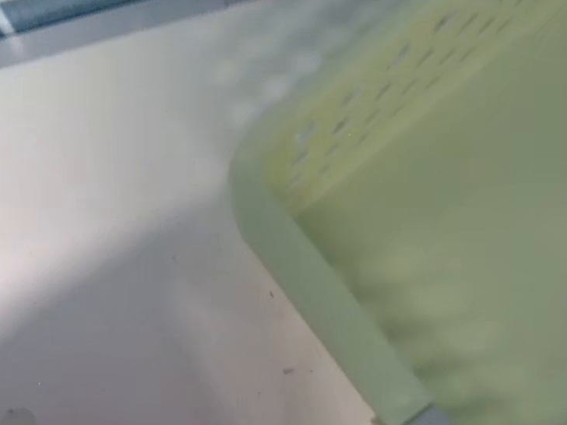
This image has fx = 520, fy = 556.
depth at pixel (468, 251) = 213 mm
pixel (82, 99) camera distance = 211 mm
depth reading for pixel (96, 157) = 206 mm
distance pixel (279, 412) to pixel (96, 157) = 114 mm
